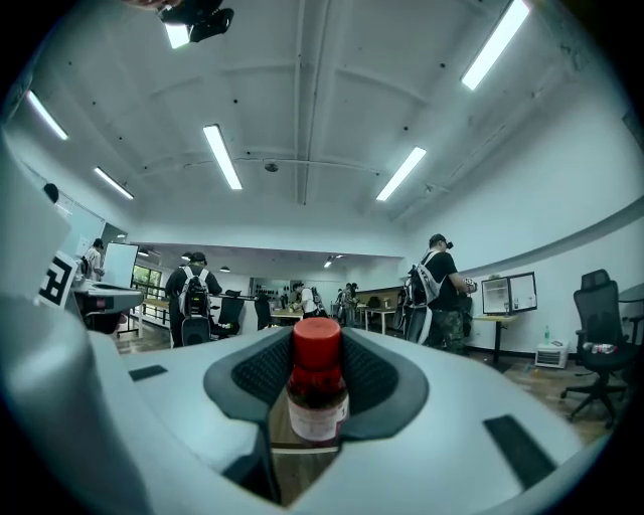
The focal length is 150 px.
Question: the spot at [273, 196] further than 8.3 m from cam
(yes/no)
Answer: No.

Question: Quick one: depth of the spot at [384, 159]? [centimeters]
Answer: 233.2 cm.

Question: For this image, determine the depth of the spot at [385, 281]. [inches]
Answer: 190.4 in.

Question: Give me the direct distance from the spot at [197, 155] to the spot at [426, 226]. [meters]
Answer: 5.167 m.

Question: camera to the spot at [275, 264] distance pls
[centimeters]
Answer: 561.7 cm.

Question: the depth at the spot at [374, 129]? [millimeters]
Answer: 1831 mm.

